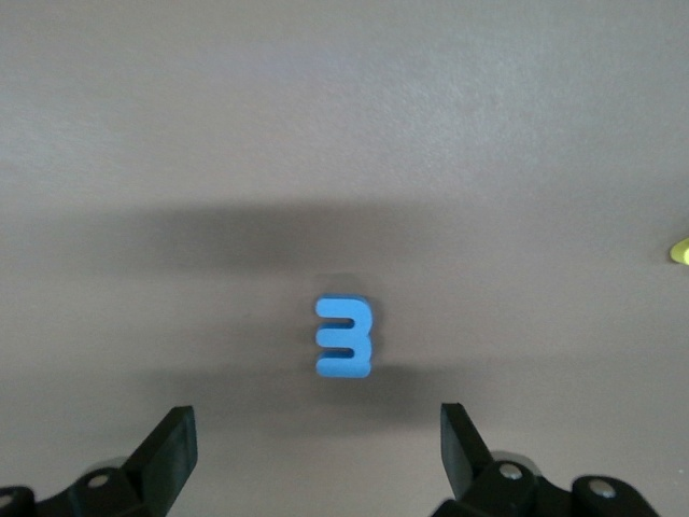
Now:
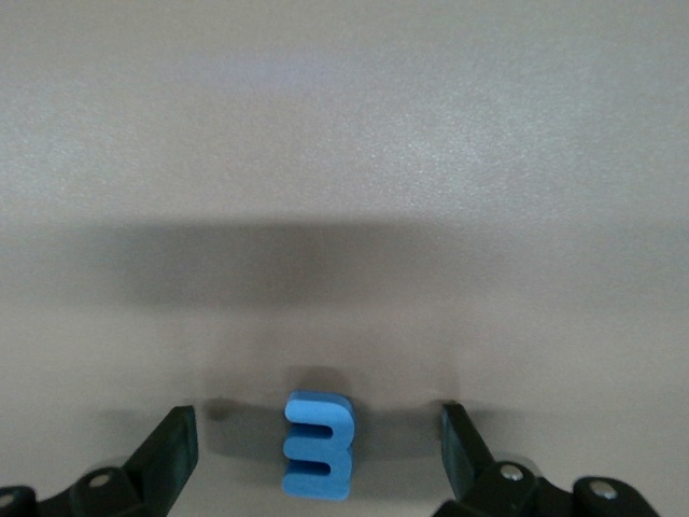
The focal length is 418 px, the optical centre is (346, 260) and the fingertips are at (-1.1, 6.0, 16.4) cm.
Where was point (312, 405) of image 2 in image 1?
[338, 301]
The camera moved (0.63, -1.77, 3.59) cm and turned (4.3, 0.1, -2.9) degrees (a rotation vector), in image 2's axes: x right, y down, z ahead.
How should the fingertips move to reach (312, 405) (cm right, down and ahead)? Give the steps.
Same point in image 1: (338, 301)
Lens distortion: small
Without the rotation = (338, 301) rotated by (-4.3, -0.1, 2.9) degrees = (334, 332)
Parallax in y = 332 - 405 = -73 px
Pixels from centre = 332 - 260 = 72 px
Depth = (focal length * move down - pixels from centre * move ahead) / parallax = (418 * (-1.77) - 72 * 3.59) / (-73) = (-739.86 - 258.48) / (-73) = -998.34 / (-73) = 13.7 cm
Right of the camera = (x - centre x) * depth / focal length = (312 - 346) * 13.7 / 418 = -1.1 cm
Down from the camera = (y - centre y) * depth / focal length = (405 - 260) * 13.7 / 418 = 4.8 cm
From the fingertips = (right, down, depth) - fingertips = (-1.1, 4.8, 13.7) - (-1.1, 6.0, 16.4) = (0.0, -1.2, -2.7) cm
Between the fingers? maybe
